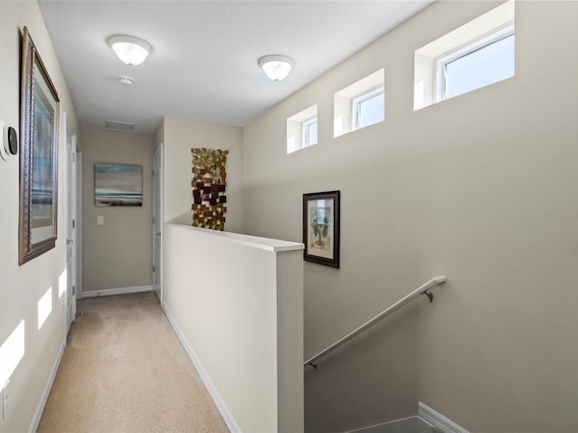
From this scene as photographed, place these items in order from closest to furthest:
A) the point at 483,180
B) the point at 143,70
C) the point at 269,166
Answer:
1. the point at 483,180
2. the point at 143,70
3. the point at 269,166

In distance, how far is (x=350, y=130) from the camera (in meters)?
2.98

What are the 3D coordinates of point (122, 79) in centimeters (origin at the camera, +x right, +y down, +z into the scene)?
(-147, -121, 304)

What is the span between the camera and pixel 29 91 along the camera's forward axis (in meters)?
1.68

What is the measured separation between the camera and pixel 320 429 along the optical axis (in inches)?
120

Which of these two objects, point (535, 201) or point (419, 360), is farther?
point (419, 360)

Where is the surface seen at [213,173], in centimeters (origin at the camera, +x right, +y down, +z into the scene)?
(-100, -57, 454)

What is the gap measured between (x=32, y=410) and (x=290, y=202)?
8.22ft

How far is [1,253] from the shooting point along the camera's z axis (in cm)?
134

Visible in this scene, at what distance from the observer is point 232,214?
4691mm

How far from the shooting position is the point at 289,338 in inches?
58.2

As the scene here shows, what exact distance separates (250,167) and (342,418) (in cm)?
302

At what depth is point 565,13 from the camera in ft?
4.70

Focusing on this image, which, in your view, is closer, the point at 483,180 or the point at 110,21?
the point at 483,180

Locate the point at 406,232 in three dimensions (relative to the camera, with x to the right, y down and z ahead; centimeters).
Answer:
(75, 10, 219)

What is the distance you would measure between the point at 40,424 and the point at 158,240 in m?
2.89

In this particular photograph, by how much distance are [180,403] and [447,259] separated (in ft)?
6.29

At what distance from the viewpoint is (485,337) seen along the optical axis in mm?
1747

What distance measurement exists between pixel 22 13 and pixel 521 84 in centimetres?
239

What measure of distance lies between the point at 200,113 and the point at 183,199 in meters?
1.08

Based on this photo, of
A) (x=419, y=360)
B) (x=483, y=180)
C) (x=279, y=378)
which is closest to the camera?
(x=279, y=378)

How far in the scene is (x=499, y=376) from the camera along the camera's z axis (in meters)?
1.69

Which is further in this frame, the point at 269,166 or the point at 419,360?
the point at 269,166
